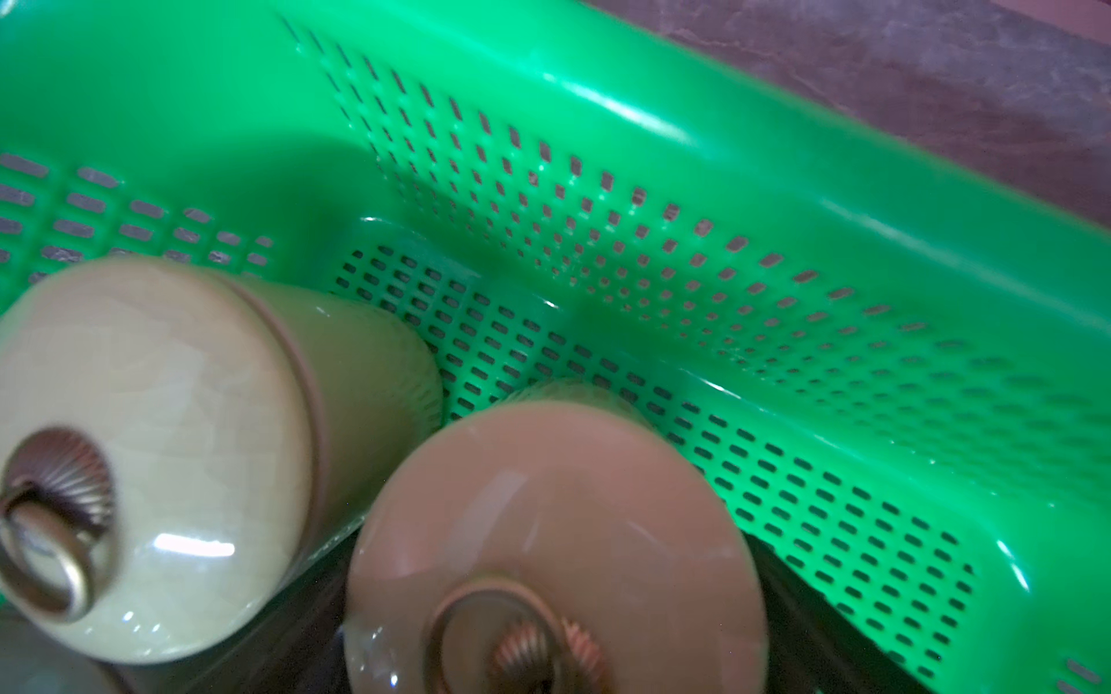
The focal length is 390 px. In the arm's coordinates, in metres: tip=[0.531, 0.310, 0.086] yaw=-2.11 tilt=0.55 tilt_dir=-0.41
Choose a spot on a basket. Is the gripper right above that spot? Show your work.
Basket: pixel (611, 218)
Where the gripper would land: (551, 563)
Offset right in the image ≈ 0.014 m
Offset up in the image ≈ 0.080 m
Image right, in the arm's axes = (cos(yaw), sin(yaw)) = (cos(-2.11), sin(-2.11)) = (-0.513, -0.858)
Image up, in the arm's axes = (-sin(yaw), cos(yaw)) = (0.858, -0.513)
Move = offset right · image right + offset up · image up = 0.014 · (-0.513, -0.858) + 0.080 · (0.858, -0.513) = (0.061, -0.053) m
Goal = tip + move = (0.531, 0.310) + (0.061, -0.053) = (0.592, 0.257) m
Length of the move = √(0.061² + (-0.053)²) = 0.081 m
Lined up (within 0.02 m)? 0.081 ≥ 0.02, so no
